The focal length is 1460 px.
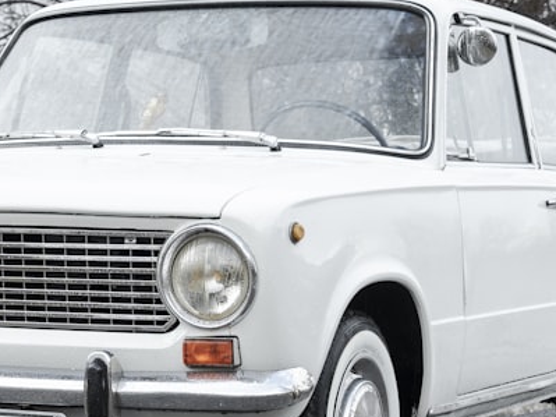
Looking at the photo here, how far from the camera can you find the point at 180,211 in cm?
388

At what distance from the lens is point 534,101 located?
20.1 ft

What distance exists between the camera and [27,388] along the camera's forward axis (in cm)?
395

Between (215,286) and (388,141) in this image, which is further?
(388,141)

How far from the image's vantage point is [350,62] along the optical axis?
16.9 ft

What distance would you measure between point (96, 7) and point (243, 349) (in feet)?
7.11

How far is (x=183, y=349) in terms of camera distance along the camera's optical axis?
3902mm

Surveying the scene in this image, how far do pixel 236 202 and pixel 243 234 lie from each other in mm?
90

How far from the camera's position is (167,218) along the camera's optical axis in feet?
12.8

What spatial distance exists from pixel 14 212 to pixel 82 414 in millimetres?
590

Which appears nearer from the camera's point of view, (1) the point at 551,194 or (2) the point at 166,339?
(2) the point at 166,339

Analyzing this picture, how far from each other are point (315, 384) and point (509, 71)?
7.43 ft

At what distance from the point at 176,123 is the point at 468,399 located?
1.39 metres

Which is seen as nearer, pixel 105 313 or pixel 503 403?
pixel 105 313

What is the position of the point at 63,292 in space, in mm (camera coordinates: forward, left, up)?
(4015, 593, -231)

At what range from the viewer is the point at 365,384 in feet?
14.6

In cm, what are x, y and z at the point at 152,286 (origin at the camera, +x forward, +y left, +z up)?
(395, 34, -21)

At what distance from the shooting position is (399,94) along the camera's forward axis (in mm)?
5098

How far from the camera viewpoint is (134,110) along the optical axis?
16.9 ft

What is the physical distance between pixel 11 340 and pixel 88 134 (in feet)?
3.85

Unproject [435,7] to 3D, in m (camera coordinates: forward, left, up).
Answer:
(5.33, -0.56, 0.72)
